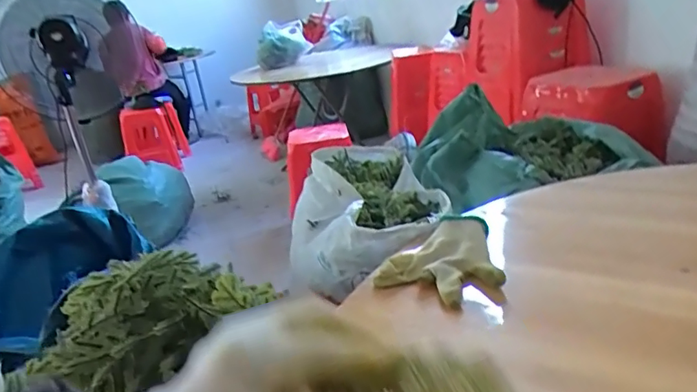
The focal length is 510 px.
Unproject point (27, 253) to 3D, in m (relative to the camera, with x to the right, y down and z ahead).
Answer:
(-0.577, 0.103, 0.923)

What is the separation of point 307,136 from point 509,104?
0.954 meters

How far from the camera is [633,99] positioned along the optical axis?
146.5 cm

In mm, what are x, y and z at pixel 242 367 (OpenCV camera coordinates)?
(-49, 79, 237)

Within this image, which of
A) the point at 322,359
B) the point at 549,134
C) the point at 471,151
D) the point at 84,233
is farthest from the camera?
the point at 549,134

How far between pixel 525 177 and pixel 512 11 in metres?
1.072

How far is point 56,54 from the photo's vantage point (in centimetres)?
157.1

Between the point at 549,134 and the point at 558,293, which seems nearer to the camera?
the point at 558,293

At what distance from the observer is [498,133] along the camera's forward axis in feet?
4.417

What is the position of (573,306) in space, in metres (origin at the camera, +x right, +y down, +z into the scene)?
(0.239, 0.117, 0.546)

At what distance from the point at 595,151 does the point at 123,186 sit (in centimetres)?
203.3

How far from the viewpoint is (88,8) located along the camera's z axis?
166.5 centimetres

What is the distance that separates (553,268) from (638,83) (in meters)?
1.141

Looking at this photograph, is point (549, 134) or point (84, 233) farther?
point (549, 134)

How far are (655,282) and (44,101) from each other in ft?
5.980

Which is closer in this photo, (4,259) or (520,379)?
(520,379)

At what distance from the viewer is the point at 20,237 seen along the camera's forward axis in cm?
90.4

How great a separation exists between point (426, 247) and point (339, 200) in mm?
257

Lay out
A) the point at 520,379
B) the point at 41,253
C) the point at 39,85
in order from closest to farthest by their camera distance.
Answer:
the point at 520,379 < the point at 41,253 < the point at 39,85

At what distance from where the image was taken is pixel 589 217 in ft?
2.443

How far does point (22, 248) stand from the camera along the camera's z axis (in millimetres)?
917

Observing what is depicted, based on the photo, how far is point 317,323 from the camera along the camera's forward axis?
25.4cm

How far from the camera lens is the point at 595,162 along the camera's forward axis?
3.907ft
